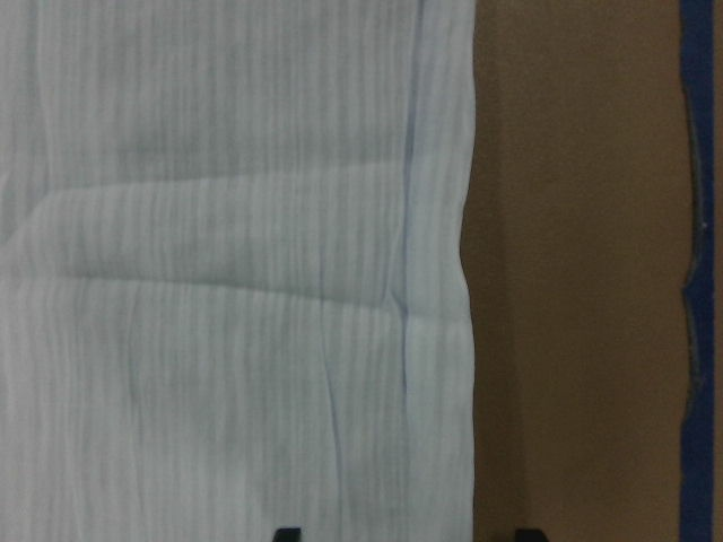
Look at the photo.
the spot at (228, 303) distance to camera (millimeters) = 158
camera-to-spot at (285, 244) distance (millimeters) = 157
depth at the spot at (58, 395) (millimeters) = 159
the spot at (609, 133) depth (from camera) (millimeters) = 154
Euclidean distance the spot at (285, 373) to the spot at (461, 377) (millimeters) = 53
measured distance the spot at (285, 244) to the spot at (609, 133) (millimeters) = 102
